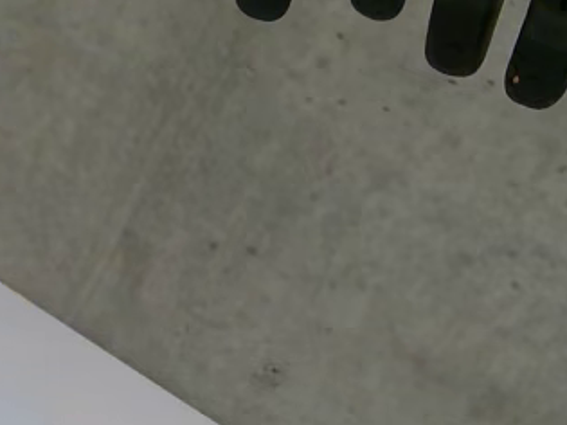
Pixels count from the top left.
(1) Give me the range from the camera to the spot at (301, 107). Use cm. Just the number.
Solution: 67.4
(2) Tell me the distance between the camera and the spot at (22, 249). Use cm. Just the number.
Solution: 73.7
(3) Depth to the spot at (216, 211), please. Use cm. Just the number.
Solution: 69.4
(4) Camera-to-spot at (152, 63) range, in cm? Just the number.
Solution: 70.2
(5) Find the depth of the spot at (427, 274). Use cm. Just the number.
Solution: 65.4
(6) How far off is the spot at (197, 78) from whoever took this picture, in cm? Just the number.
Solution: 69.4
(7) Has the spot at (319, 292) got more than 50 cm of space between it and the camera? Yes or no?
Solution: Yes.
(8) Estimate the true distance between the spot at (301, 107) and the spot at (197, 78). Use cm. Just the number.
Solution: 10.7
